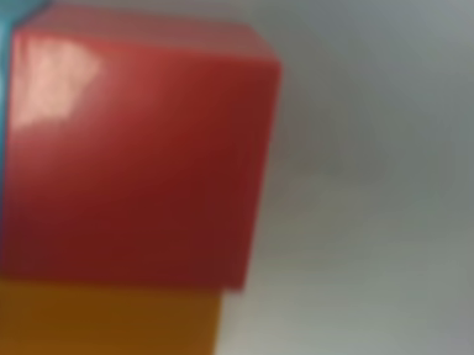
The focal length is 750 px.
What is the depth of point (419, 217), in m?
0.17
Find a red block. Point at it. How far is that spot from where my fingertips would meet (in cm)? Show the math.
Where the fingertips would meet: at (208, 308), depth ≈ 12.0 cm
Red block: at (135, 147), depth ≈ 11.8 cm
Ahead = object depth - fingertip depth = 11.8 - 12.0 = -0.2 cm
Right of the fingertips ≈ -1.1 cm
Down from the fingertips ≈ -2.6 cm
Distance = sqrt(ahead^2 + right^2 + down^2) = sqrt((-0.2)^2 + (-1.1)^2 + (-2.6)^2) = 2.8 cm
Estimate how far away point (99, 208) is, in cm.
12.0
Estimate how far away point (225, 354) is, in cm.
17.3
